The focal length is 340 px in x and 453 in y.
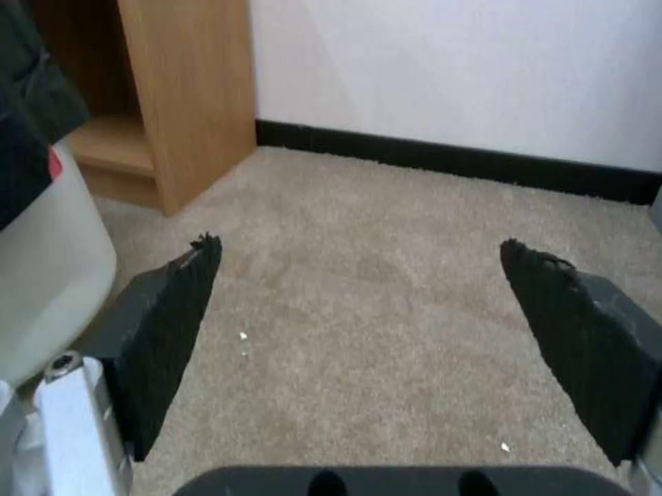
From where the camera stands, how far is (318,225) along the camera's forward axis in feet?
1.936

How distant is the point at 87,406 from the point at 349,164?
0.735 metres

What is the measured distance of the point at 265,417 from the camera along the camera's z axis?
0.333 m

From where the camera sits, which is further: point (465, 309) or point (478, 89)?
point (478, 89)

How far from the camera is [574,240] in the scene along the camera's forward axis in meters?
0.555

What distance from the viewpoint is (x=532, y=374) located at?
366 mm

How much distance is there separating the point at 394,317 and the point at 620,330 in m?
0.359

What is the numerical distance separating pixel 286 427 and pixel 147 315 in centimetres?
27.3

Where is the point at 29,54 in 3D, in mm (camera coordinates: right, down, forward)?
(-240, -116, 267)

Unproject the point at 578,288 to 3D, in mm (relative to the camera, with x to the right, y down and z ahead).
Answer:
(66, 8, 89)

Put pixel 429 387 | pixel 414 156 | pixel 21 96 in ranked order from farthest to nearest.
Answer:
1. pixel 414 156
2. pixel 429 387
3. pixel 21 96

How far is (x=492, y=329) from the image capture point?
41.5cm

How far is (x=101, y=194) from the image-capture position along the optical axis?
2.180ft

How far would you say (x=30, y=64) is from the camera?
26.7 centimetres

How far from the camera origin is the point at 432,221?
0.600m

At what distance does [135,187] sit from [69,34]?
0.380 m

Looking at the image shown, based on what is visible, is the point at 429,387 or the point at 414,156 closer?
the point at 429,387
